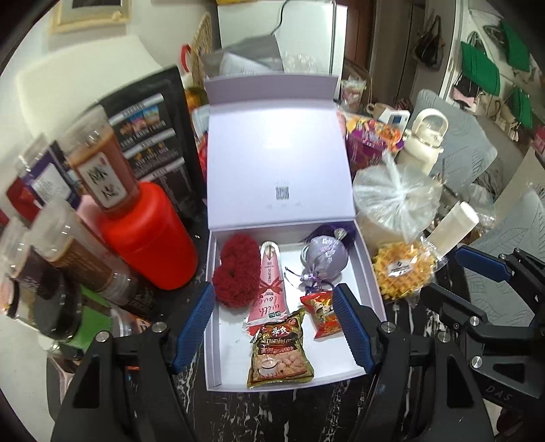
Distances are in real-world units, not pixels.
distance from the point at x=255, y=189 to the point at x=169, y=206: 0.126 meters
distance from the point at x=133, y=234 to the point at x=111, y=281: 0.063 meters
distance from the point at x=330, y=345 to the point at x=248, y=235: 0.197 meters
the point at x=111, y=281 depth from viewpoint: 0.181 meters
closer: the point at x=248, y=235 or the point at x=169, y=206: the point at x=169, y=206
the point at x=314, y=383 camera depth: 0.186 meters
